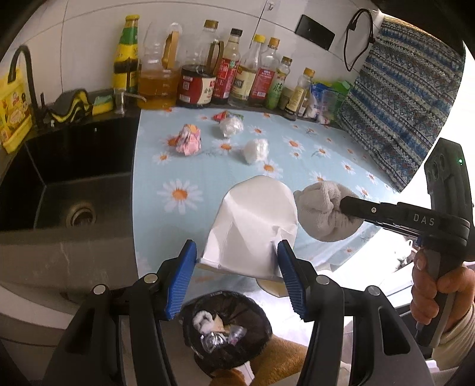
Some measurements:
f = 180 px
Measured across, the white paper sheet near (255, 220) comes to 6.3cm.
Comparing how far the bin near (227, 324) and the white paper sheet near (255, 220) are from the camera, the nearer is the white paper sheet.
